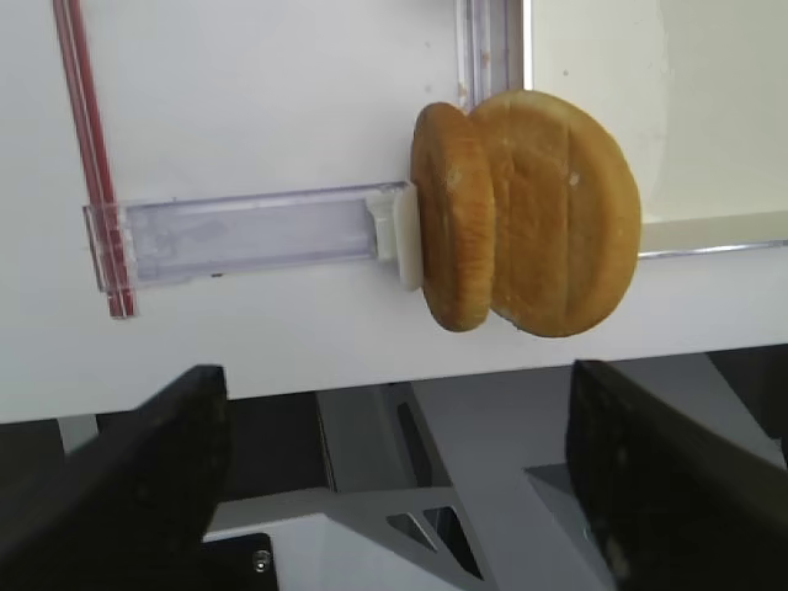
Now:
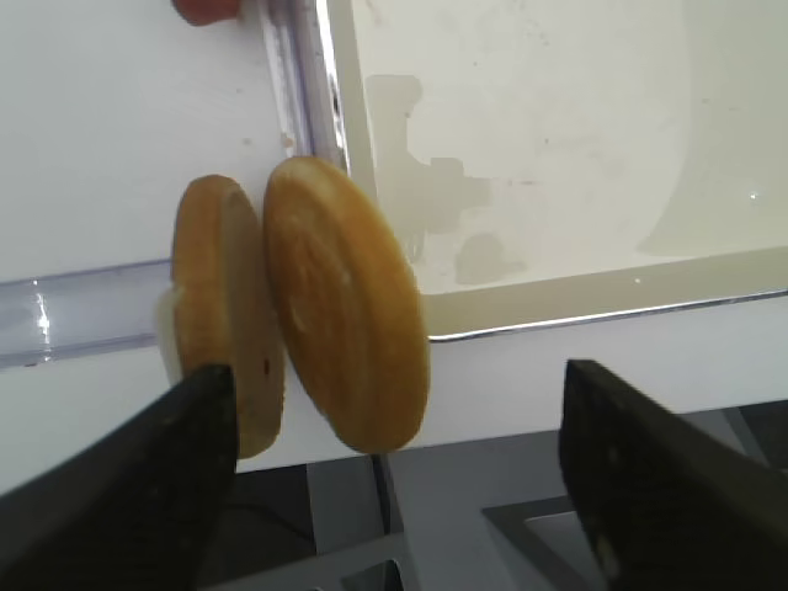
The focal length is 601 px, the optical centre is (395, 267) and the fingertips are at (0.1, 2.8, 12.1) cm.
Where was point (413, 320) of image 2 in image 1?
[637, 210]
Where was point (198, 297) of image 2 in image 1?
[476, 181]
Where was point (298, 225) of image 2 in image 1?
[509, 146]
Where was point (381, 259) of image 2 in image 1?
[615, 160]
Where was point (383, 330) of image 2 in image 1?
[614, 216]
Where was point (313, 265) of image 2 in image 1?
[522, 177]
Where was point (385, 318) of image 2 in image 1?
[617, 206]
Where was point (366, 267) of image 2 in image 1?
[601, 167]
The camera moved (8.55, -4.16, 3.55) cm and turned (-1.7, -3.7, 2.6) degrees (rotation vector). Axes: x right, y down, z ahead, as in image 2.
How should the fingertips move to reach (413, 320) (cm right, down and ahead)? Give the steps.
Match in image 1: (637, 210)
Lens distortion: small
With the camera's turn undone = (637, 210) rotated by (1.7, 3.7, -2.6) degrees = (681, 178)
Disparity in x = 681 − 413 = 268 px
Pixels from centre = 681 − 395 = 286 px
Depth = (focal length × move right − pixels from centre × move ahead) / disparity = (601 × 8.55 − 286 × 3.55) / 268 = (5138.55 − 1015.3) / 268 = 4123.25 / 268 = 15.4 cm
Right of the camera = (x − centre x) × depth / focal length = (413 − 395) × 15.4 / 601 = 0.5 cm
Down from the camera = (y − centre y) × depth / focal length = (320 − 267) × 15.4 / 601 = 1.4 cm
Offset = (right, down, depth) − fingertips = (0.5, 1.4, 15.4) − (0.1, 2.8, 12.1) = (0.4, -1.4, 3.3) cm
If I closed now, would that point be between the fingertips? no
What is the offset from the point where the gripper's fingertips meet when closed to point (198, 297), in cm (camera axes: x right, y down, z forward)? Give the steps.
Match in image 1: (476, 181)
Lens distortion: small
With the camera's turn undone = (476, 181) rotated by (1.7, 3.7, -2.6) degrees = (512, 157)
Disparity in x = 512 − 198 = 314 px
Pixels from centre = 512 − 395 = 117 px
Depth = (focal length × move right − pixels from centre × move ahead) / disparity = (601 × 8.55 − 117 × 3.55) / 314 = (5138.55 − 415.35) / 314 = 4723.2 / 314 = 15.0 cm
Right of the camera = (x − centre x) × depth / focal length = (198 − 395) × 15.0 / 601 = -4.9 cm
Down from the camera = (y − centre y) × depth / focal length = (297 − 267) × 15.0 / 601 = 0.7 cm
Offset = (right, down, depth) − fingertips = (-4.9, 0.7, 15.0) − (0.1, 2.8, 12.1) = (-5.0, -2.1, 2.9) cm
If I closed now, would that point be between the fingertips? no
